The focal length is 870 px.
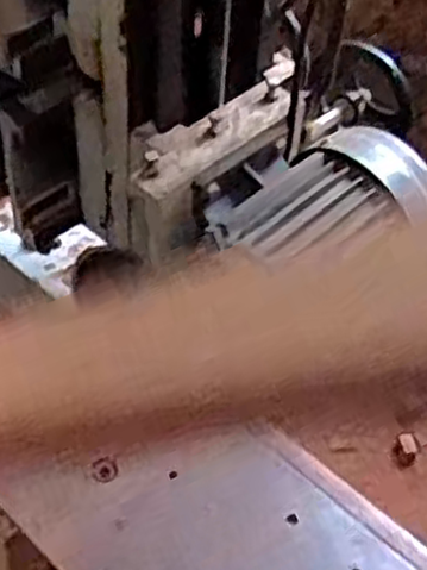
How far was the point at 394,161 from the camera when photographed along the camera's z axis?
864 mm

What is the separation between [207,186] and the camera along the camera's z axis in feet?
2.642

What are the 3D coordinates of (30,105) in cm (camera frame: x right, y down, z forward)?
(-18.6, -18.3, 87.5)

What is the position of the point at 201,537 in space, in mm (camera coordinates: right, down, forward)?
(-8, 163, 587)

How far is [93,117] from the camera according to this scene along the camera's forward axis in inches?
34.55

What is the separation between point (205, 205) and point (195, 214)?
14mm

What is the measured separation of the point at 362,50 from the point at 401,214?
289 mm

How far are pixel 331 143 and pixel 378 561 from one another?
1.469 ft

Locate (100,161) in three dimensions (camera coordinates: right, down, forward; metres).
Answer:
(-0.119, -0.131, 0.913)

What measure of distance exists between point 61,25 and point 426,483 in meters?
0.986

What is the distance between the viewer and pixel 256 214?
80.6 centimetres

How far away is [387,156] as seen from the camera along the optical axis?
2.834 ft

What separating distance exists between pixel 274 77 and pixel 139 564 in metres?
0.519

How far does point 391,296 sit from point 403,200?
15.0 centimetres

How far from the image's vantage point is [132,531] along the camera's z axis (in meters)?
0.587

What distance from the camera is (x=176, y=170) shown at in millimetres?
812

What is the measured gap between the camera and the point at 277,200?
82.1 cm

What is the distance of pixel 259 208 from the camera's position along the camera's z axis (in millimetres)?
812
